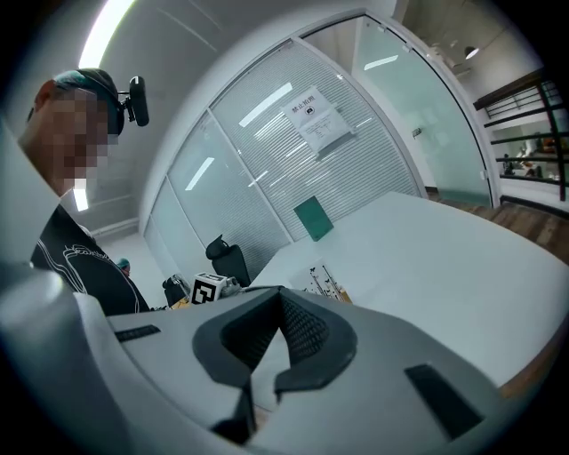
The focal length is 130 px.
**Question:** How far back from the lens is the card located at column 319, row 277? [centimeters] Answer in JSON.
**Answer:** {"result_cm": 27.5}

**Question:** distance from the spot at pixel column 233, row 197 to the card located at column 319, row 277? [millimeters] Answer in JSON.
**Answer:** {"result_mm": 1190}

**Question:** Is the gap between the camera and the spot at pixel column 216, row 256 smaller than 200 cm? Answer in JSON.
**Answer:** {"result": true}

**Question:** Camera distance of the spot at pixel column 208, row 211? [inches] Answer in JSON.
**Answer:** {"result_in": 55.6}

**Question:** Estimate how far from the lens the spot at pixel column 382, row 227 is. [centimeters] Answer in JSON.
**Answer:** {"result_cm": 48.5}

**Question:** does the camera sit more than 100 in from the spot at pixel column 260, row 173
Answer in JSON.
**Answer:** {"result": false}

